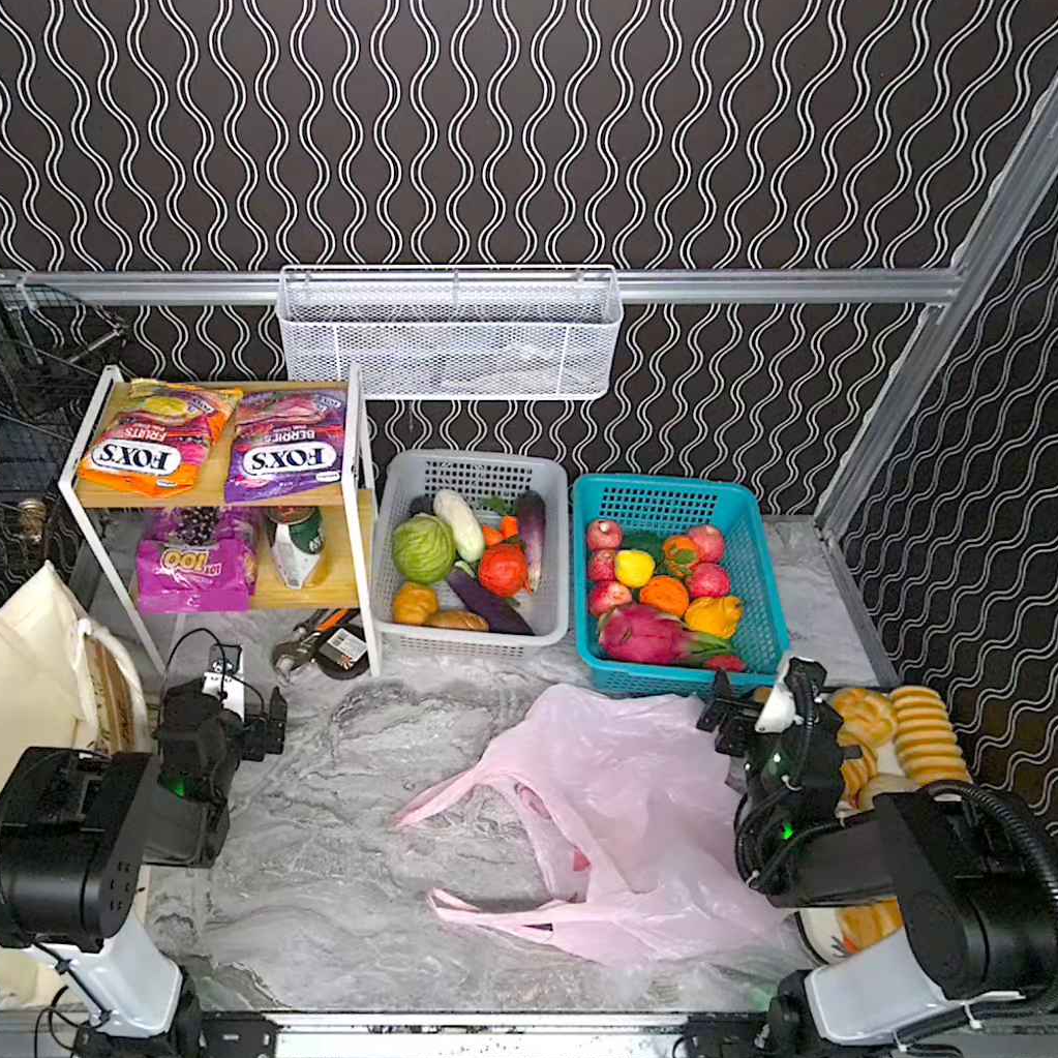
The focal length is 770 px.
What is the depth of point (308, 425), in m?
0.809
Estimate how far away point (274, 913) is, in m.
0.853
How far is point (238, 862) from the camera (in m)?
0.887
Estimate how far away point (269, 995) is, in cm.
80.2
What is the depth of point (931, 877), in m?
0.484
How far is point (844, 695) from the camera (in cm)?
98.1
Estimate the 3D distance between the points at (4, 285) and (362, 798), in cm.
75.2
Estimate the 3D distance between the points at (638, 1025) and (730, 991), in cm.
10.4
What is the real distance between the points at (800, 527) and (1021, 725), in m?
0.448
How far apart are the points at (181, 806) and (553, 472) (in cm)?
73.3
